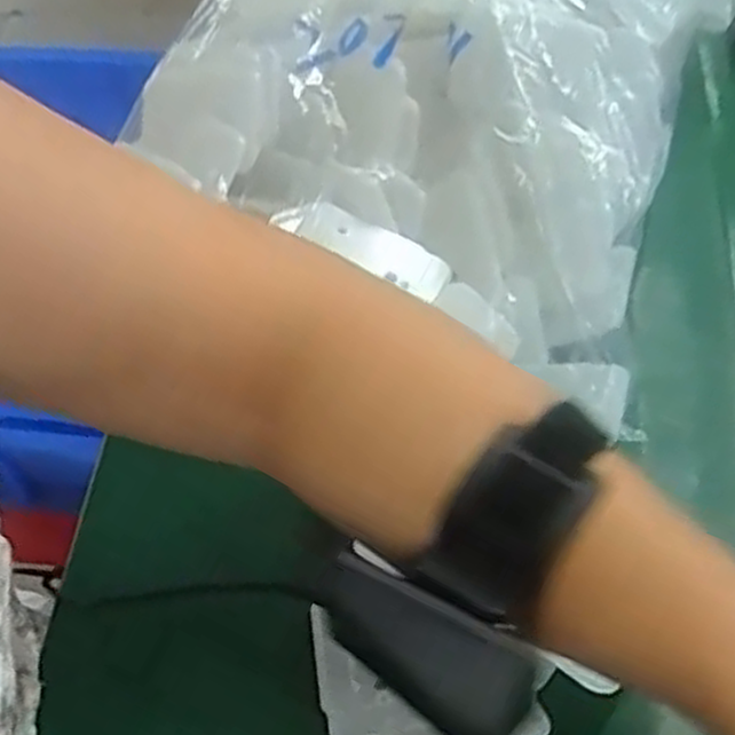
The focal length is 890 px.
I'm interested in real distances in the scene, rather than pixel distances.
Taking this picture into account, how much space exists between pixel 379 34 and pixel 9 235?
22.5cm

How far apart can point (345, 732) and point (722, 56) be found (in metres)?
0.462

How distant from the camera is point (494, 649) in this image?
231 mm

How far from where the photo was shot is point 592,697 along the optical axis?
0.995ft

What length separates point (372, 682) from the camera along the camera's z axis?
31.9 cm

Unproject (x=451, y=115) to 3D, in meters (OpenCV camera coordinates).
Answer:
(0.039, -0.108, 0.430)

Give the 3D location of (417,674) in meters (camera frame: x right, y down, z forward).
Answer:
(0.014, 0.087, 0.238)

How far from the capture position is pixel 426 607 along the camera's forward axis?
0.798 feet

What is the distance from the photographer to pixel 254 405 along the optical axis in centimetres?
27.0

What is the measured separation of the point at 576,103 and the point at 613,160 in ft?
0.093

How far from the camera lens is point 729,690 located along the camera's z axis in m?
0.214

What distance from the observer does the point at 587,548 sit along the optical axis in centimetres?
23.8

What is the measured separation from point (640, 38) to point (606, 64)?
0.172ft

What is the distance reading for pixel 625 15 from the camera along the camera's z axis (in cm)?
45.3

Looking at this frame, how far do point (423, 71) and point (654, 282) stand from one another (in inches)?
5.77

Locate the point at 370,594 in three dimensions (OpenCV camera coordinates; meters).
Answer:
(0.001, 0.067, 0.252)

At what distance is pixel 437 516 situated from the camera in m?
0.249

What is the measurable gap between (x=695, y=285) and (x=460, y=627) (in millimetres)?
262
